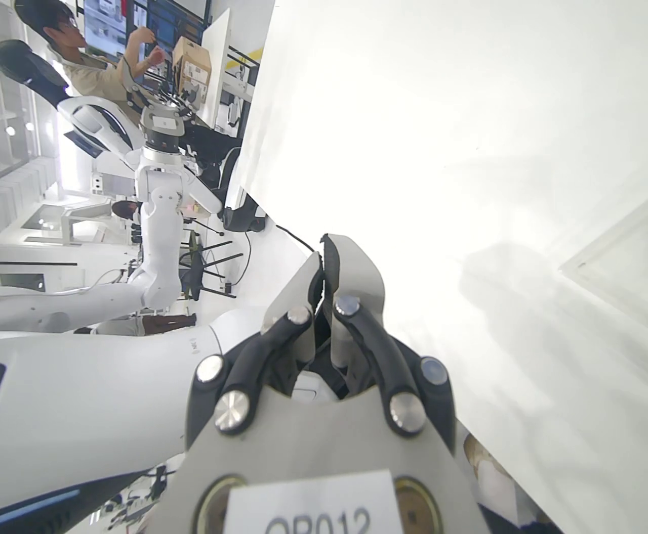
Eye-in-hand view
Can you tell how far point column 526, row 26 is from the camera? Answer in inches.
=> 7.1
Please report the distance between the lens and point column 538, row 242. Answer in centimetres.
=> 16.9
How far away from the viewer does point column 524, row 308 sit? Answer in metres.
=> 0.173
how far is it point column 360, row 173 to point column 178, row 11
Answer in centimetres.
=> 491.2
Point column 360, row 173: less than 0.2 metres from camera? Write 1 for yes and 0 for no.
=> 0
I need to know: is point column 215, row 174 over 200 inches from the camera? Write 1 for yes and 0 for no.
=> 0
